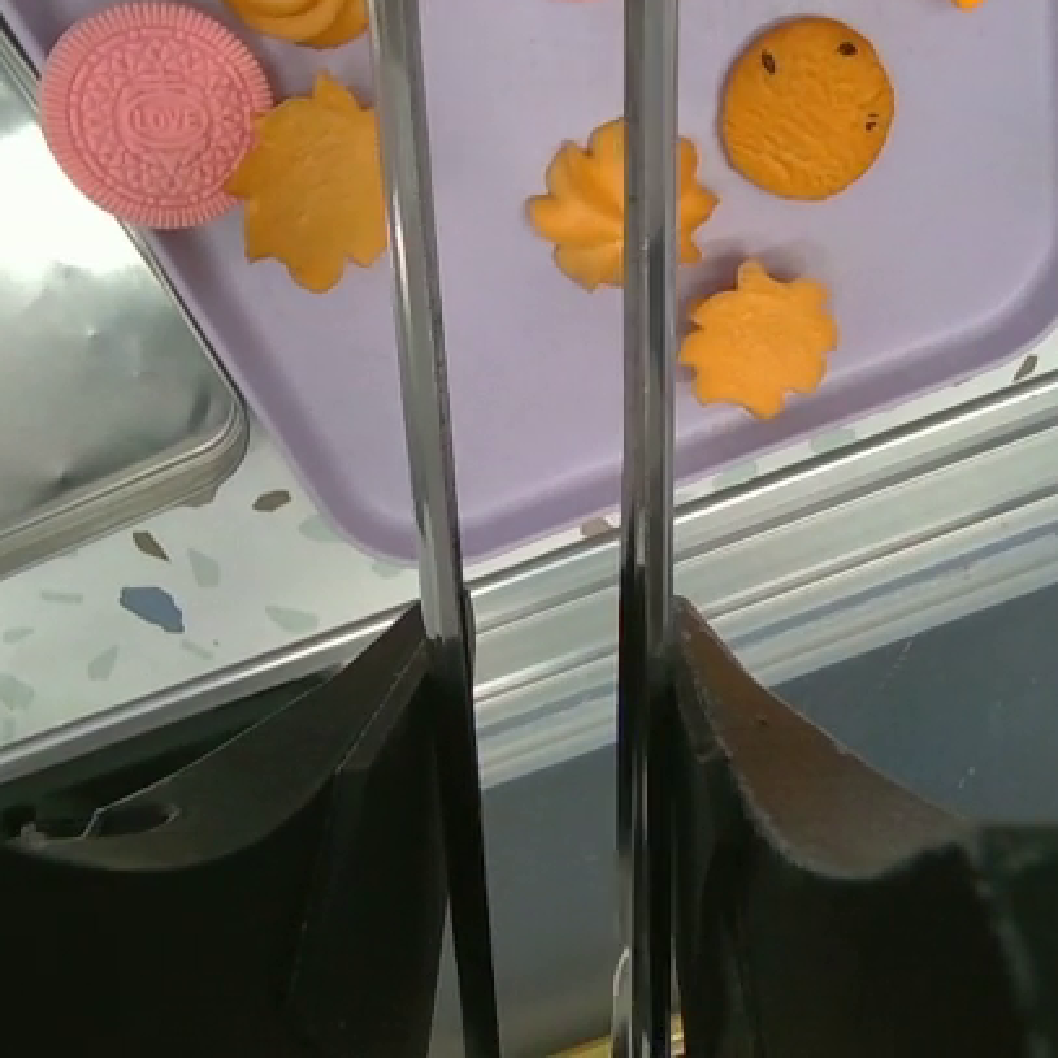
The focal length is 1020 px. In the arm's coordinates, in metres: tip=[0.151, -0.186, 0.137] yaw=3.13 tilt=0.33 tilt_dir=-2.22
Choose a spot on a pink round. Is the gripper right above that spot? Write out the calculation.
Pink round: at (157, 94)
Where the gripper would land: (476, 272)
Error right in the picture ≈ -0.062 m
Error up in the picture ≈ 0.049 m
Picture right, in the arm's axes = (cos(yaw), sin(yaw)) = (cos(3.13), sin(3.13)) = (-1.000, 0.012)
Picture up, in the arm's axes = (-sin(yaw), cos(yaw)) = (-0.012, -1.000)
Move = error right * picture right + error up * picture up = -0.062 * (-1.000, 0.012) + 0.049 * (-0.012, -1.000) = (0.061, -0.050) m
Goal = tip + move = (0.151, -0.186) + (0.061, -0.050) = (0.212, -0.236) m
Length of the move = sqrt(0.061^2 + (-0.050)^2) = 0.079 m
Lined up (within 0.02 m)? 0.079 >= 0.02, so no
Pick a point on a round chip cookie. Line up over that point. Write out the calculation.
Round chip cookie: at (809, 89)
Where the gripper would land: (476, 272)
Error right in the picture ≈ 0.078 m
Error up in the picture ≈ 0.043 m
Picture right, in the arm's axes = (cos(yaw), sin(yaw)) = (cos(3.13), sin(3.13)) = (-1.000, 0.012)
Picture up, in the arm's axes = (-sin(yaw), cos(yaw)) = (-0.012, -1.000)
Move = error right * picture right + error up * picture up = 0.078 * (-1.000, 0.012) + 0.043 * (-0.012, -1.000) = (-0.079, -0.042) m
Goal = tip + move = (0.151, -0.186) + (-0.079, -0.042) = (0.072, -0.228) m
Length of the move = sqrt((-0.079)^2 + (-0.042)^2) = 0.089 m
Lined up to begin with (within 0.02 m)? 0.089 >= 0.02, so no
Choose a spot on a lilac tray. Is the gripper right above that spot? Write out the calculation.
Lilac tray: at (957, 250)
Where the gripper would land: (476, 272)
Error right in the picture ≈ 0.129 m
Error up in the picture ≈ -0.004 m
Picture right, in the arm's axes = (cos(yaw), sin(yaw)) = (cos(3.13), sin(3.13)) = (-1.000, 0.012)
Picture up, in the arm's axes = (-sin(yaw), cos(yaw)) = (-0.012, -1.000)
Move = error right * picture right + error up * picture up = 0.129 * (-1.000, 0.012) + (-0.004) * (-0.012, -1.000) = (-0.129, 0.006) m
Goal = tip + move = (0.151, -0.186) + (-0.129, 0.006) = (0.022, -0.180) m
Length of the move = sqrt((-0.129)^2 + 0.006^2) = 0.129 m
Lined up (within 0.02 m)? 0.129 >= 0.02, so no
